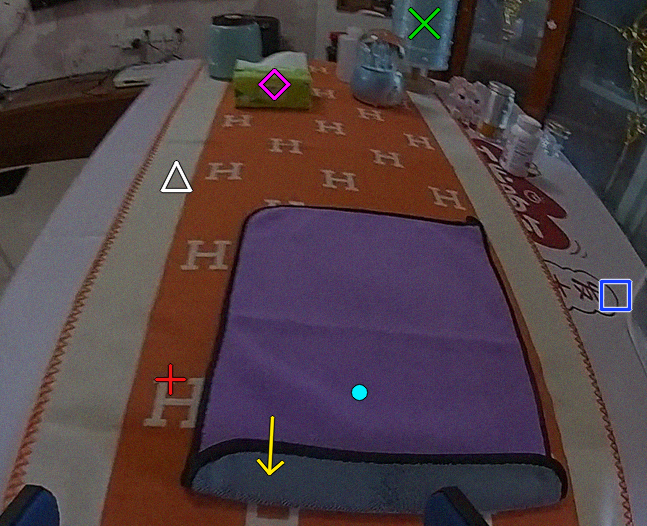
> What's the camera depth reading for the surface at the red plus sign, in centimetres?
Its depth is about 32.8 cm.
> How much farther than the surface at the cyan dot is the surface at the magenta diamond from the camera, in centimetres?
Roughly 38.6 cm.
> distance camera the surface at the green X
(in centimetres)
It's 82.9 cm away.
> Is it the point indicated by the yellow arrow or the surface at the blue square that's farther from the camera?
My answer is the surface at the blue square.
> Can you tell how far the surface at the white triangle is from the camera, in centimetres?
Somewhere near 55.9 cm.
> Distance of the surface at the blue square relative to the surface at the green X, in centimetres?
Straight line: 63.9 cm.
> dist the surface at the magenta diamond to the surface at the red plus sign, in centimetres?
That's roughly 56.9 cm.
